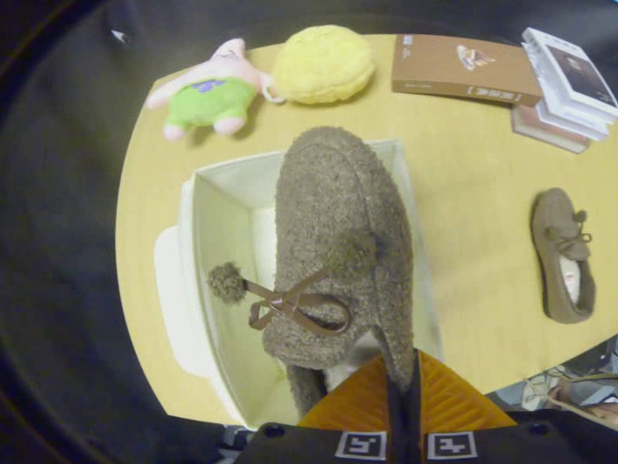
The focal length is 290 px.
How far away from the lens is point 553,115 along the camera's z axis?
31.4 cm

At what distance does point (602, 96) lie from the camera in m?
0.259

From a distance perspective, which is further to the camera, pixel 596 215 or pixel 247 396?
pixel 596 215

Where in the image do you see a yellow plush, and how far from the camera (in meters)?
[322, 65], 0.349 meters

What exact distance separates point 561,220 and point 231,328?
450 millimetres

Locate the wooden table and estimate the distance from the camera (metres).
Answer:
(482,183), 0.377 metres

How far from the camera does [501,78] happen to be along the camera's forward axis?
34.0 centimetres

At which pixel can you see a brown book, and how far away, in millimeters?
(460, 68), 365 millimeters

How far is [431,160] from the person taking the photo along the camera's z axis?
15.54 inches

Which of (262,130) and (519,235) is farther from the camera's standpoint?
(262,130)

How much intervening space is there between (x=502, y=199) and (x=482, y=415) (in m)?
0.412

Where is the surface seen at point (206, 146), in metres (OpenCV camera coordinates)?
(-0.193, -0.166, 0.465)

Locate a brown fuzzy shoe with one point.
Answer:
(338, 227)

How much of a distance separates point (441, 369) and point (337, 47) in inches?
17.98

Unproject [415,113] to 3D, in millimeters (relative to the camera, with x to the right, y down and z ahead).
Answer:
(159, -228, 413)

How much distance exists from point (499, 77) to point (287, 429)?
0.563 meters

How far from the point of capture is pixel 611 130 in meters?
0.343

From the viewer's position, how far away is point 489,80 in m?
0.345

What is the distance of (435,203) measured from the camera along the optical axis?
1.256 feet

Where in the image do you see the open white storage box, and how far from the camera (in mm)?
(216,209), 299 mm

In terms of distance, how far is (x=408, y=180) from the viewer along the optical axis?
0.223m

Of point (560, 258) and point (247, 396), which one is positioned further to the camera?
point (560, 258)
